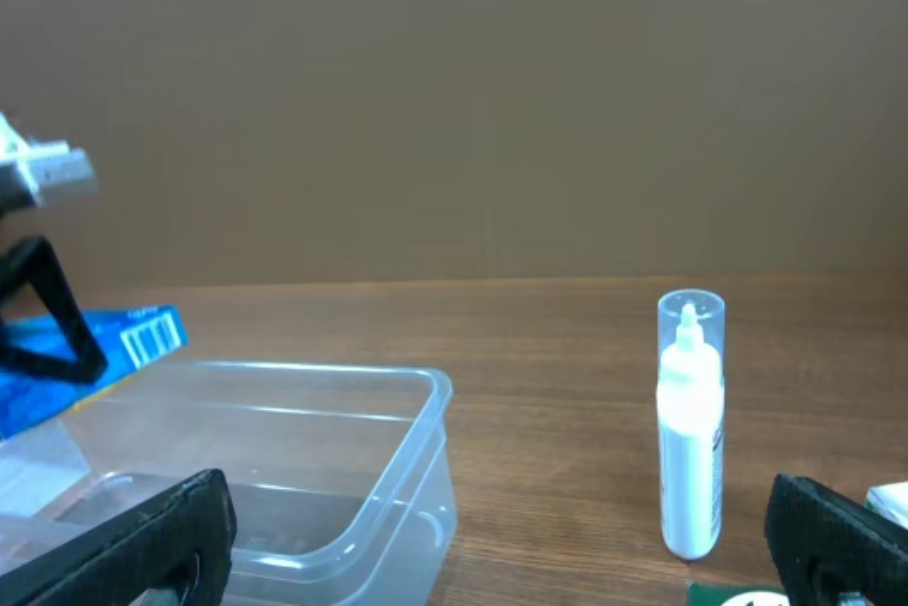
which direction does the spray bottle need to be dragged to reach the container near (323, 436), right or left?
left
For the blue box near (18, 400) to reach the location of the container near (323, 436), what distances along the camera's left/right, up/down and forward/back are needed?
right 11.9cm, down 3.7cm, forward 8.1cm
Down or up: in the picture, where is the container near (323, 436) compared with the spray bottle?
down
